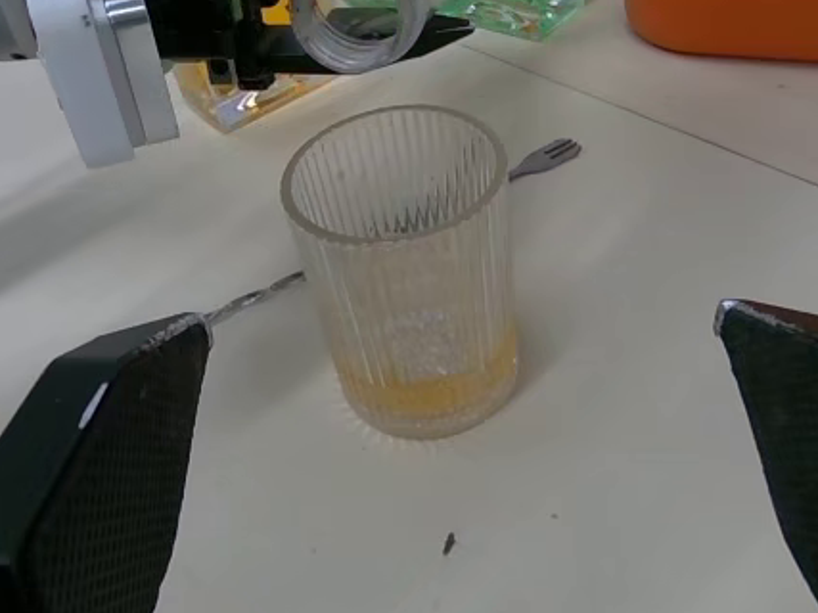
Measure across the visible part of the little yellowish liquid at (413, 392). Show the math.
Real size ≈ 5.9 cm
Edges: (350, 402), (515, 376)
Size in pixels = √((515 - 350)² + (402 - 376)²) = 167 px
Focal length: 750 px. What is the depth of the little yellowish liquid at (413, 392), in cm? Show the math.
Depth = focal length · real size / size in pixels = 750 · 5.9 / 167 = 26.5 cm
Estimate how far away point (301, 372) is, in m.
0.295
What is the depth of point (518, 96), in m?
0.415
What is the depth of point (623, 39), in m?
0.442
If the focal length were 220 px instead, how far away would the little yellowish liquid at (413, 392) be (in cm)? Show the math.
Depth = focal length · real size / size in pixels = 220 · 5.9 / 167 = 7.8 cm
